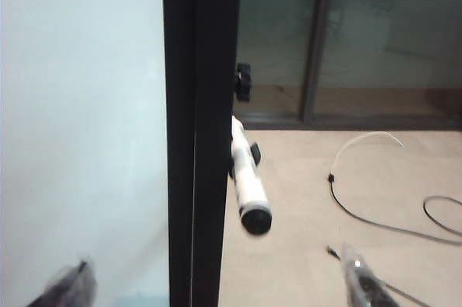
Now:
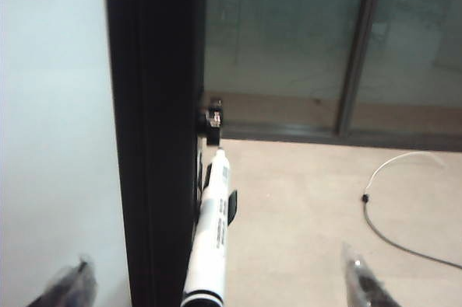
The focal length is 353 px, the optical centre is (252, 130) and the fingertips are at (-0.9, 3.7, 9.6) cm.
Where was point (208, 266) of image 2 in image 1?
[254, 188]
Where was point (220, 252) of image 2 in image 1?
[258, 180]
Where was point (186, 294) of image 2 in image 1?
[243, 207]
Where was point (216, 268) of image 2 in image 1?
[259, 189]
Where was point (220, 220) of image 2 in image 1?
[252, 160]
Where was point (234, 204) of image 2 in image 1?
[256, 151]
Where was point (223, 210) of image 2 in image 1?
[251, 154]
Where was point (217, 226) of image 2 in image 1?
[251, 164]
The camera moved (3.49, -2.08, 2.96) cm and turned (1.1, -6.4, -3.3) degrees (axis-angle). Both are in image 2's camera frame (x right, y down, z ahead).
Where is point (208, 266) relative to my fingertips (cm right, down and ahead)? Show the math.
Match in image 1: (254, 188)
Lens distortion: small
Without the rotation = (254, 188) rotated by (-1.1, 6.4, 3.3) degrees = (290, 197)
Shift in x = 290 - 208 = 82 px
Pixels from centre = 290 - 252 = 38 px
Depth = (focal length · move right - pixels from centre · move ahead) / shift = (353 · 3.49 - 38 · 2.96) / 82 = (1231.97 - 112.48) / 82 = 1119.49 / 82 = 13.7 cm
Right of the camera = (x - centre x) · depth / focal length = (208 - 252) · 13.7 / 353 = -1.7 cm
Down from the camera = (y - centre y) · depth / focal length = (266 - 130) · 13.7 / 353 = 5.3 cm
From the fingertips = (right, down, depth) - fingertips = (-1.7, 5.3, 13.7) - (-0.9, 3.7, 9.6) = (-0.8, 1.6, 4.1) cm
Between the fingers? no
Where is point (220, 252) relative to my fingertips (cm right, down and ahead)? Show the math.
Match in image 1: (258, 180)
Lens distortion: small
Without the rotation = (258, 180) rotated by (-1.1, 6.4, 3.3) degrees = (295, 189)
Shift in x = 295 - 220 = 75 px
Pixels from centre = 295 - 252 = 43 px
Depth = (focal length · move right - pixels from centre · move ahead) / shift = (353 · 3.49 - 43 · 2.96) / 75 = (1231.97 - 127.28) / 75 = 1104.69 / 75 = 14.7 cm
Right of the camera = (x - centre x) · depth / focal length = (220 - 252) · 14.7 / 353 = -1.3 cm
Down from the camera = (y - centre y) · depth / focal length = (252 - 130) · 14.7 / 353 = 5.1 cm
From the fingertips = (right, down, depth) - fingertips = (-1.3, 5.1, 14.7) - (-0.9, 3.7, 9.6) = (-0.4, 1.4, 5.1) cm
Between the fingers? no
